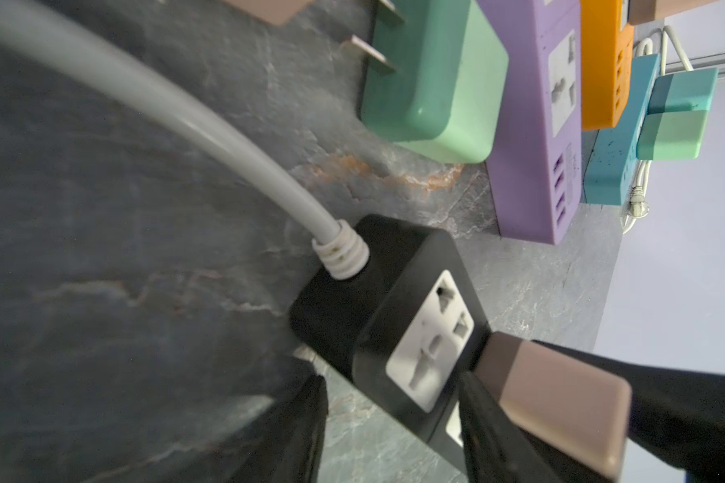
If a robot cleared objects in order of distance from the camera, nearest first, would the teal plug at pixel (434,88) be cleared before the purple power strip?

yes

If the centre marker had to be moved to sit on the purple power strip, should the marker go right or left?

right

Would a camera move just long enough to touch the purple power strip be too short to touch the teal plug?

no

